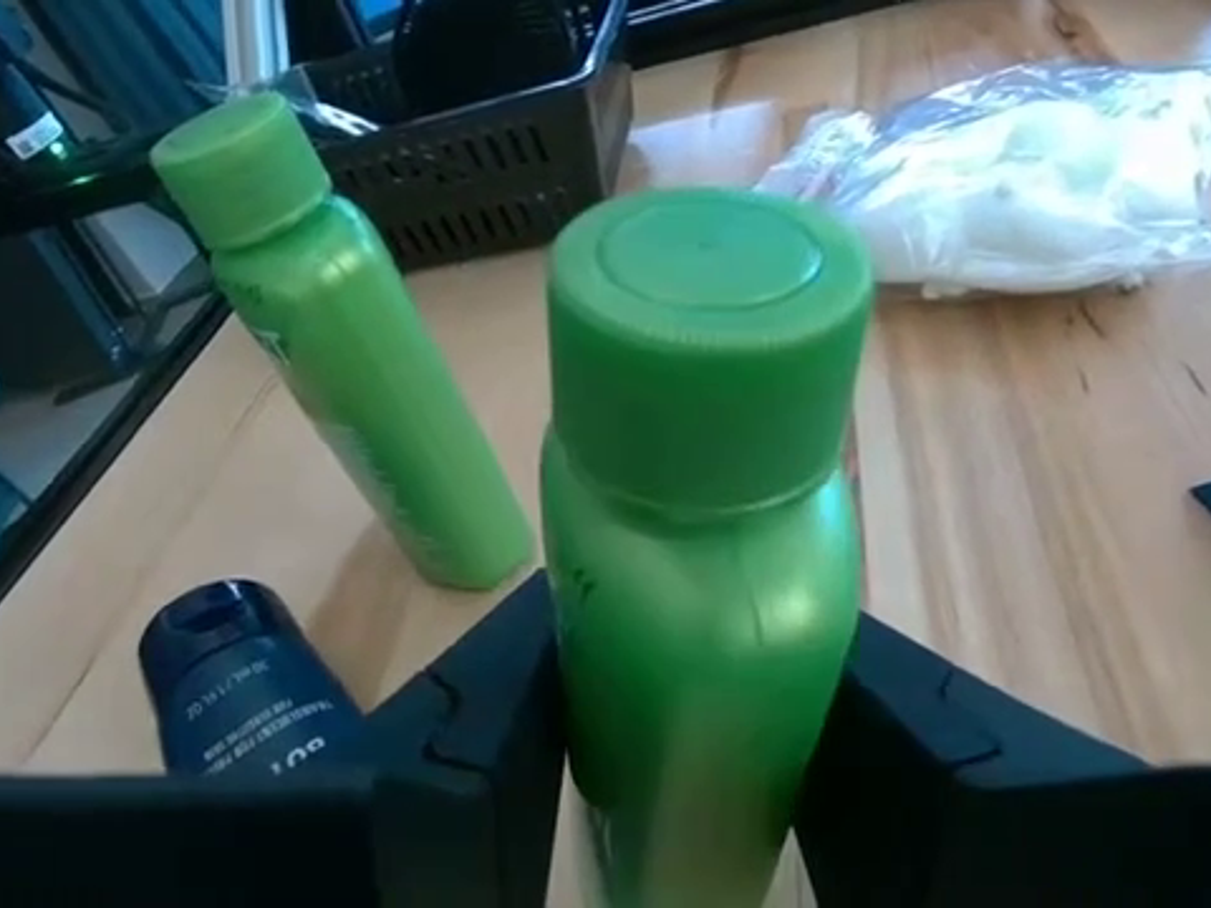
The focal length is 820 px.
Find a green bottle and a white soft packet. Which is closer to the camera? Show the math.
Green bottle: at (306, 273), depth ≈ 12.6 cm
White soft packet: at (1023, 185), depth ≈ 17.4 cm
Compare the depths: 12.6 < 17.4
Closer: green bottle
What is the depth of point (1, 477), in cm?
196.4
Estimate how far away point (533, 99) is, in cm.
22.9
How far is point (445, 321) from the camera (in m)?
0.259
